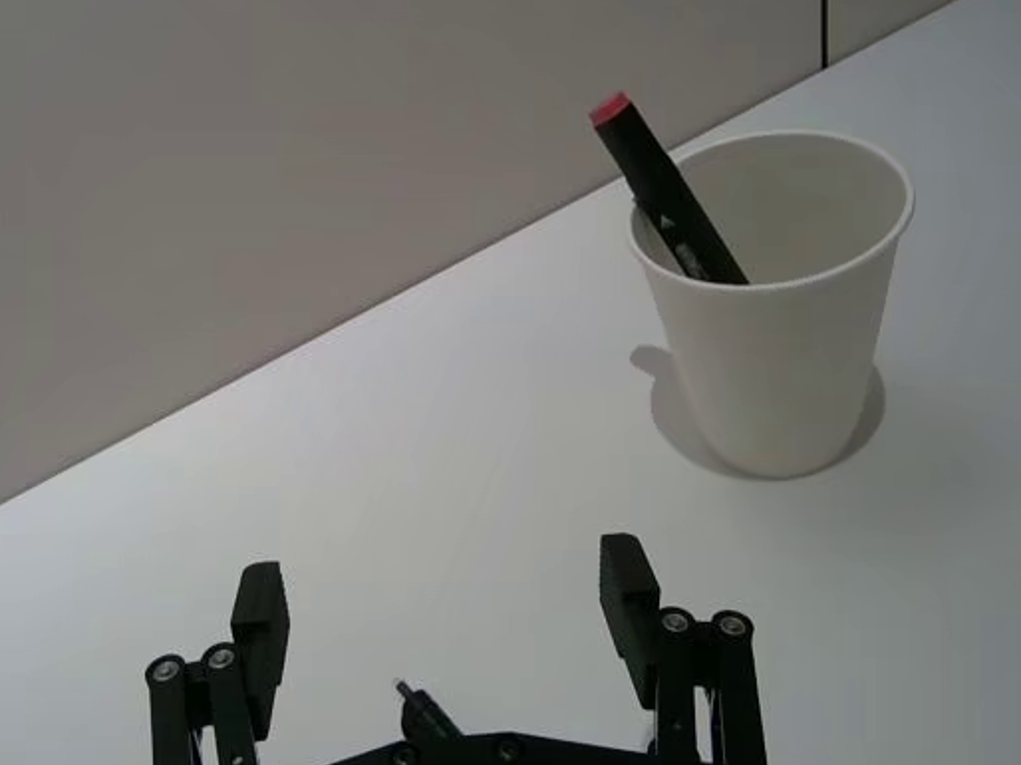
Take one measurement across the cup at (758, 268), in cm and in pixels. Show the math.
Physical span ≈ 12.2 cm
Edge pixels: (713, 447), (793, 131)
Span in the image = sqrt((793 - 713)^2 + (447 - 131)^2) = 326 px
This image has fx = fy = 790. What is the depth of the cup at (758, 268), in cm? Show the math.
Depth = focal length * physical span / span in the image = 790 * 12.2 / 326 = 29.6 cm
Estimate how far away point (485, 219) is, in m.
0.467
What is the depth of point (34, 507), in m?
0.422
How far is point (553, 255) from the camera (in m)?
0.450
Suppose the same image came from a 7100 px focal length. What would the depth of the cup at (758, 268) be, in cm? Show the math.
Depth = focal length * physical span / span in the image = 7100 * 12.2 / 326 = 265.7 cm
